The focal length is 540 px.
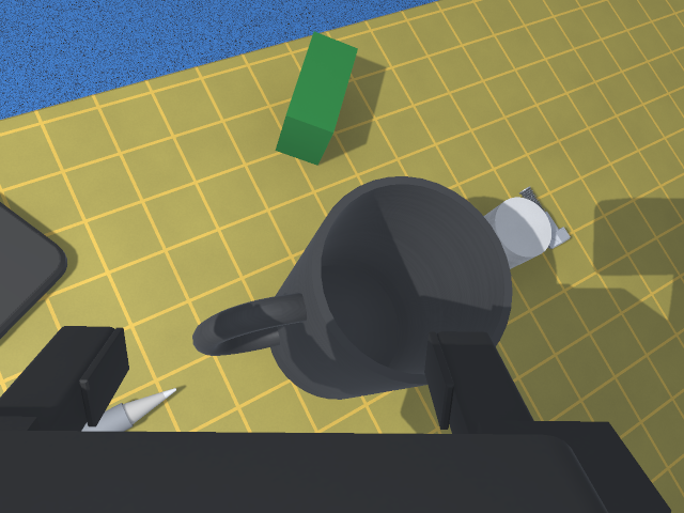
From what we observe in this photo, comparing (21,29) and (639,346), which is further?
(21,29)

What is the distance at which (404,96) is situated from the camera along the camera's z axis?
330 mm

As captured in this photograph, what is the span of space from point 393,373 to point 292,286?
2.22 inches

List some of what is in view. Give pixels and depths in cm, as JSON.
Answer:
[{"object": "bolt", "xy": [556, 233], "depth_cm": 31.4}, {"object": "cylinder", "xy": [521, 229], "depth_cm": 28.9}, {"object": "block", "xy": [316, 98], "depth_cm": 27.0}, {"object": "mug", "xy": [375, 292], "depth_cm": 28.3}]

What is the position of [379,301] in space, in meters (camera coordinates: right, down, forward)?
(0.020, 0.024, 0.282)

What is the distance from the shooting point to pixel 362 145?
31.2 centimetres

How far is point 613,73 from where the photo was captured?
382 millimetres

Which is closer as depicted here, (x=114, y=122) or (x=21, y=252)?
(x=21, y=252)

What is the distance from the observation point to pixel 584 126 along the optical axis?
360 mm

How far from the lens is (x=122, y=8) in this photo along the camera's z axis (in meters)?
1.246

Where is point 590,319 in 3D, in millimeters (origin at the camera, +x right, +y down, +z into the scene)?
(146, 37, 318)

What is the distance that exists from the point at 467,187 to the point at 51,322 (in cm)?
23.1

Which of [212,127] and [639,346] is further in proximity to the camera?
[639,346]

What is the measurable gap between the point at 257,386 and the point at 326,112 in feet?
0.452

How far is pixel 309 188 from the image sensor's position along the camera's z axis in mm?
295

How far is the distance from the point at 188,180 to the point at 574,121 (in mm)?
252

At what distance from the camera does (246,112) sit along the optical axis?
29.9cm

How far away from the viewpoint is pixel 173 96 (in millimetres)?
290
